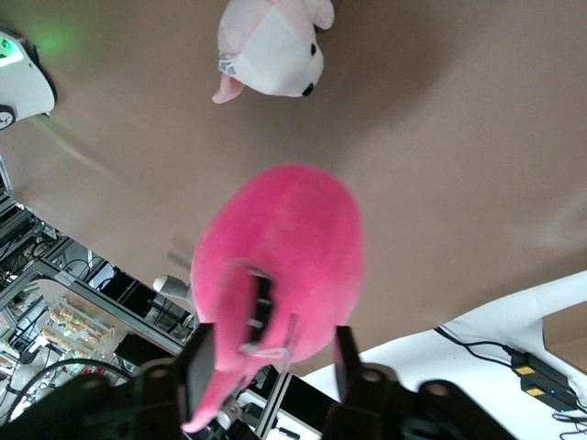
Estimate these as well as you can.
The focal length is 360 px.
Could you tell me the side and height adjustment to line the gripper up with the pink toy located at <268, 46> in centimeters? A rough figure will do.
left 1, then up 21
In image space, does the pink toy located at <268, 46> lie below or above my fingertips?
above
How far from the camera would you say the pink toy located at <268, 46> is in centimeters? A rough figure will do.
31
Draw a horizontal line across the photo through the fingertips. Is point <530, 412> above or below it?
below
